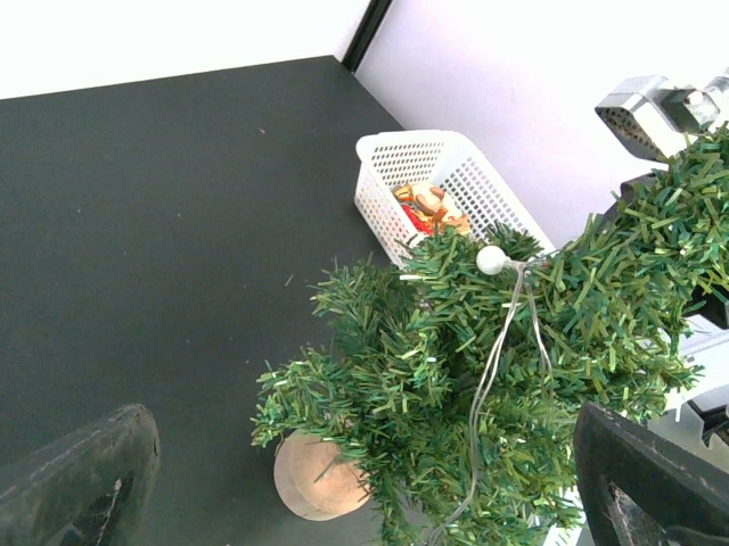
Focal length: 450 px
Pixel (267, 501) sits 43.5 cm from the camera.
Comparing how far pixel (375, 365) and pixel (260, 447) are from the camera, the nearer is pixel (375, 365).
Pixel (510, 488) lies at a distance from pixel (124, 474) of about 18.3 cm.
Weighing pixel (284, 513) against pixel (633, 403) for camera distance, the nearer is pixel (633, 403).
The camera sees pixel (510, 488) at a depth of 21.0 cm.
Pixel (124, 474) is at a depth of 8.2 cm.
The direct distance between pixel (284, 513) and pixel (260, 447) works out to 6.7 cm.
